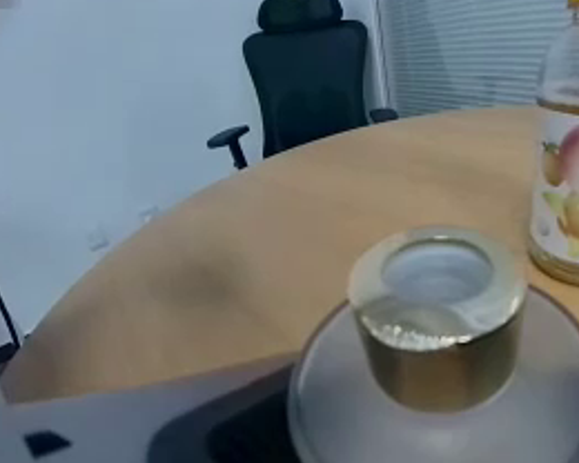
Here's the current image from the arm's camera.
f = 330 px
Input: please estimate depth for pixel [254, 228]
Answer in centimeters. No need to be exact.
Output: 33cm
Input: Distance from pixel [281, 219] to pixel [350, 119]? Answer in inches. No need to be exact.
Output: 45in
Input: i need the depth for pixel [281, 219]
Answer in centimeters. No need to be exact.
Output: 33cm
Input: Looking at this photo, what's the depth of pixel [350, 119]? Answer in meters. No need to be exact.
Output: 1.36m
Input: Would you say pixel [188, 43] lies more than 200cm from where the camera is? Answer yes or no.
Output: no
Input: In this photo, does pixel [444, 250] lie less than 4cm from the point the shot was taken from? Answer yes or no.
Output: no
